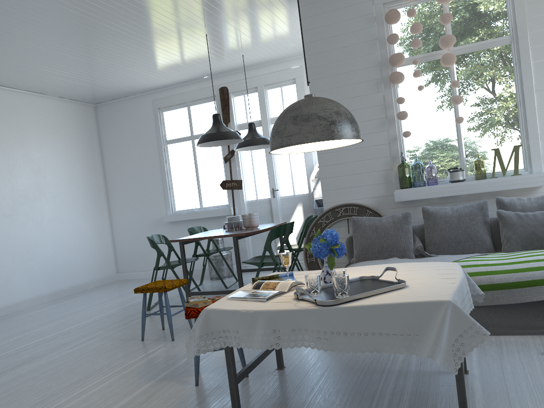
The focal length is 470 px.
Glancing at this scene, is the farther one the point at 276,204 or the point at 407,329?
the point at 276,204

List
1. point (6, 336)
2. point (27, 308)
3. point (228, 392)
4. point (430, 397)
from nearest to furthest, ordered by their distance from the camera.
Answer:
point (430, 397) < point (228, 392) < point (6, 336) < point (27, 308)

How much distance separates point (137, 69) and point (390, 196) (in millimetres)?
4783

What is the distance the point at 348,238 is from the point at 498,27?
2705 millimetres

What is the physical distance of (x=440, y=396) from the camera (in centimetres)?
282

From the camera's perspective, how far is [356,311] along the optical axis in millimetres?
2385

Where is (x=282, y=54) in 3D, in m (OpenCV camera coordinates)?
(0.18, -2.66, 7.94)

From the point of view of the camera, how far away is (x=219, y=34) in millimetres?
6606

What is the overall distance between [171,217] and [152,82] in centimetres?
252

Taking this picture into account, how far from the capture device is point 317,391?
311 centimetres

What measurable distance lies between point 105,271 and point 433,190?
273 inches

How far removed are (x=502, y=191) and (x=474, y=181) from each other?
332mm

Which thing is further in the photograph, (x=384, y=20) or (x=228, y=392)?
(x=384, y=20)

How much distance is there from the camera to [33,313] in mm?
7228

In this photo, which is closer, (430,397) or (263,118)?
(430,397)

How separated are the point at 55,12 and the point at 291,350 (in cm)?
449

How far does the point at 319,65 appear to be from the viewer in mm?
5591

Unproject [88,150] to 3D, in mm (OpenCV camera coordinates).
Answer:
(-3680, -1242, 9444)

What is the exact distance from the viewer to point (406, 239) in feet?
15.6

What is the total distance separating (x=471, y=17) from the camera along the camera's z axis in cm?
502

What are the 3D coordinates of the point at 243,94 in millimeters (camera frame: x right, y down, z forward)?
(-527, -2152, 8570)

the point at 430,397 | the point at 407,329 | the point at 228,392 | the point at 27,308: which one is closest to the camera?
the point at 407,329

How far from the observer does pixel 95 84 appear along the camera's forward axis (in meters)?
8.29
